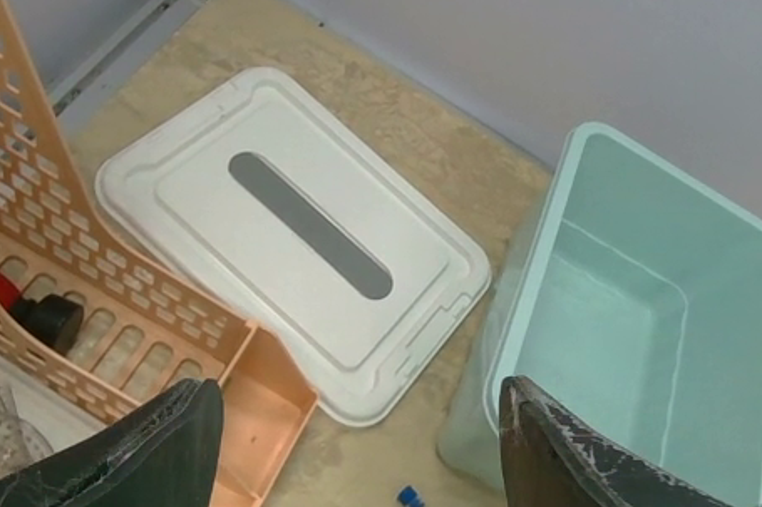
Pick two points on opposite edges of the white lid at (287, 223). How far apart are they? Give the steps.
Actual size: about 28.8 cm
Edge pixels: (173, 119), (432, 356)
Apparent size = sqrt((432 - 173)^2 + (356 - 119)^2) = 351 px
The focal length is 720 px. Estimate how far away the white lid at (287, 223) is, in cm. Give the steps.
Distance = focal length * actual size / apparent size = 720 * 28.8 / 351 = 59.1 cm
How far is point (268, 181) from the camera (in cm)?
59.7
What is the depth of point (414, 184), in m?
0.670
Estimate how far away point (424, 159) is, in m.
0.689
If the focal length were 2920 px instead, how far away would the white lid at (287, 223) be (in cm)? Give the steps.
Distance = focal length * actual size / apparent size = 2920 * 28.8 / 351 = 239.6 cm
